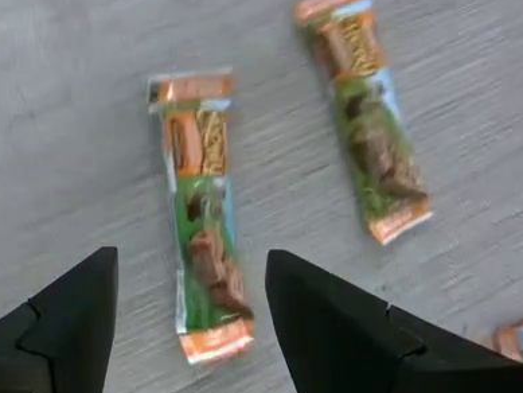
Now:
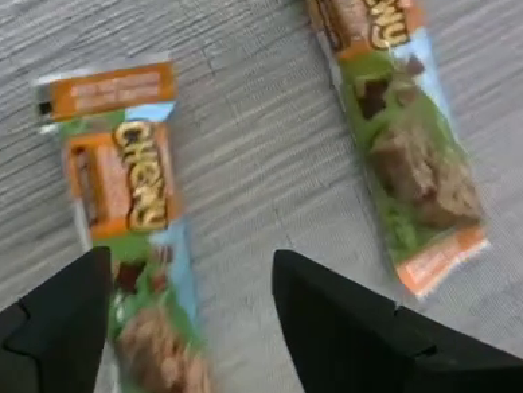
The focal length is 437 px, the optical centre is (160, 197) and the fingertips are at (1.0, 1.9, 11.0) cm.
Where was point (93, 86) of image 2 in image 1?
[183, 85]
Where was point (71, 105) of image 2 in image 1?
[169, 95]
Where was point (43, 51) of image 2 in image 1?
[152, 62]
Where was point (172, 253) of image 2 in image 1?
[225, 195]
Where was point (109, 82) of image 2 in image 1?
[193, 83]
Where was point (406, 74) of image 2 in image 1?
[374, 93]
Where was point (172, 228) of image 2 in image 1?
[225, 179]
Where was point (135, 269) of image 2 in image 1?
[202, 199]
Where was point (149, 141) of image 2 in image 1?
[216, 120]
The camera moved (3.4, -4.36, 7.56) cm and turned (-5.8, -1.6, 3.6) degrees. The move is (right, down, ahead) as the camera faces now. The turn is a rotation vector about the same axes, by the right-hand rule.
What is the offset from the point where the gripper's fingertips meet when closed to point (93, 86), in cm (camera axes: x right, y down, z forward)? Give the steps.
Match in image 1: (183, 85)
Lens distortion: small
Without the rotation = (183, 85) rotated by (5.8, 1.6, -3.6) degrees = (187, 35)
Parallax in x = 187 - 93 = 94 px
Pixels from centre = 187 - 160 = 27 px
Depth = (focal length · move right - pixels from centre · move ahead) / parallax = (437 · 3.4 - 27 · 7.56) / 94 = (1485.8 - 204.12) / 94 = 1281.68 / 94 = 13.6 cm
Right of the camera = (x - centre x) · depth / focal length = (93 - 160) · 13.6 / 437 = -2.1 cm
Down from the camera = (y - centre y) · depth / focal length = (86 - 197) · 13.6 / 437 = -3.5 cm
Offset = (right, down, depth) - fingertips = (-2.1, -3.5, 13.6) - (1.0, 1.9, 11.0) = (-3.1, -5.4, 2.6) cm
If I closed now, would that point be between the fingertips? no
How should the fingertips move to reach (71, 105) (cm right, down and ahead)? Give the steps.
Match in image 1: (169, 95)
Lens distortion: small
Without the rotation = (169, 95) rotated by (5.8, 1.6, -3.6) degrees = (174, 46)
Parallax in x = 174 - 71 = 103 px
Pixels from centre = 174 - 160 = 14 px
Depth = (focal length · move right - pixels from centre · move ahead) / parallax = (437 · 3.4 - 14 · 7.56) / 103 = (1485.8 - 105.84) / 103 = 1379.96 / 103 = 13.4 cm
Right of the camera = (x - centre x) · depth / focal length = (71 - 160) · 13.4 / 437 = -2.7 cm
Down from the camera = (y - centre y) · depth / focal length = (105 - 197) · 13.4 / 437 = -2.8 cm
Offset = (right, down, depth) - fingertips = (-2.7, -2.8, 13.4) - (1.0, 1.9, 11.0) = (-3.7, -4.7, 2.4) cm
If I closed now, would that point be between the fingertips? no
